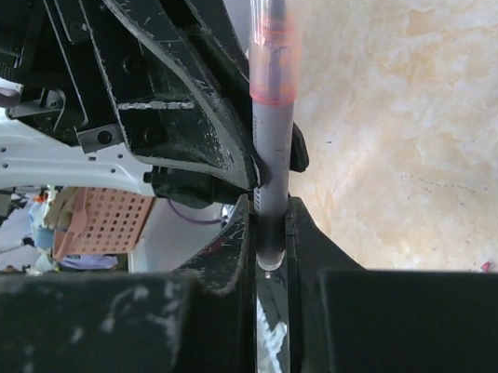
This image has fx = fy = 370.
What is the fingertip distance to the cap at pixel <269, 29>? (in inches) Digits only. 3.3
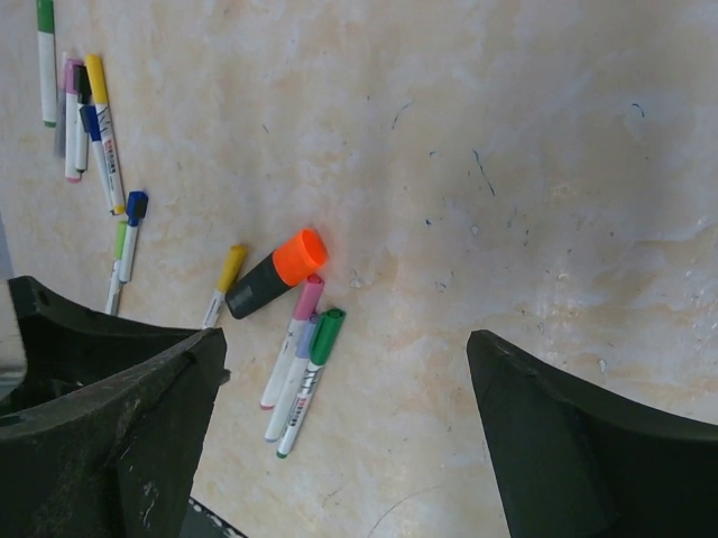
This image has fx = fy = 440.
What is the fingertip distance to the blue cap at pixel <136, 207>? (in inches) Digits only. 12.5
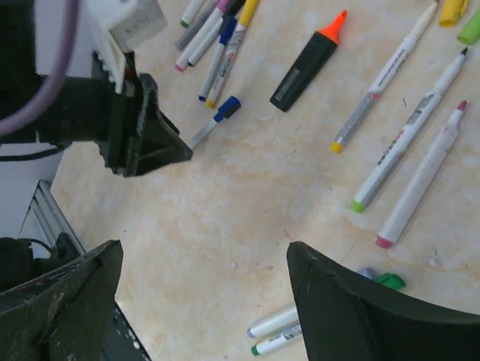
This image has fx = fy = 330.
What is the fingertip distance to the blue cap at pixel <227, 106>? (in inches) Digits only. 9.7
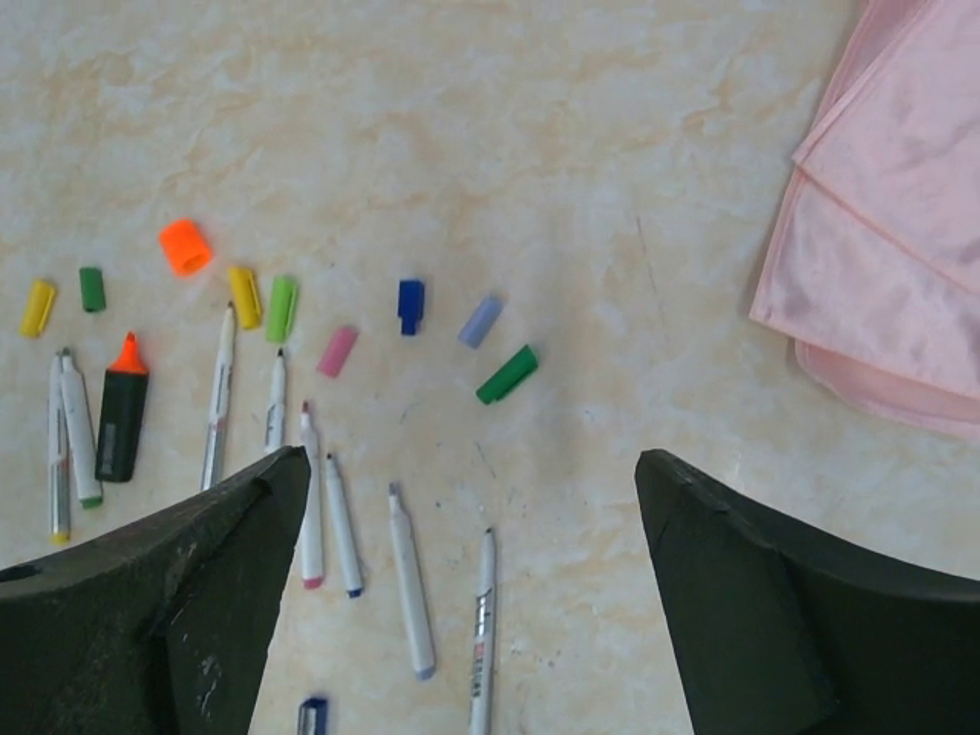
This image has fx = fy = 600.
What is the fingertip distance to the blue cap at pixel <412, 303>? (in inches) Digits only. 8.9
